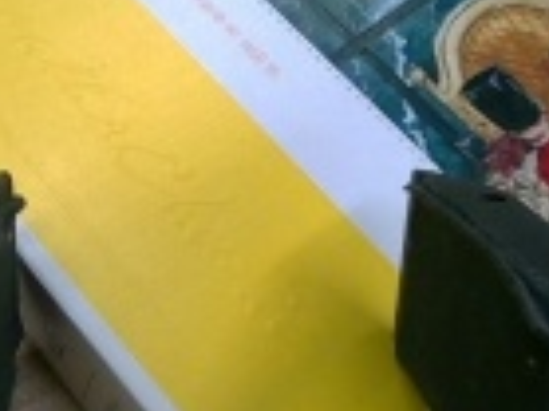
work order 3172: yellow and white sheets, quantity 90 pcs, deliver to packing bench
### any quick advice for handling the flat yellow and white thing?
grip it gently by an edge, don't bend it

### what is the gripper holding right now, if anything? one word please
nothing

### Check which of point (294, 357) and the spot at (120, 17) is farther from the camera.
spot at (120, 17)

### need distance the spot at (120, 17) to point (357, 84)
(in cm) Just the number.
3.6

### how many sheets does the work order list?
the work order lists 90 pcs.

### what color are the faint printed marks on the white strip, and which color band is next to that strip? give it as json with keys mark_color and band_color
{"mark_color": "pink", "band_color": "yellow"}

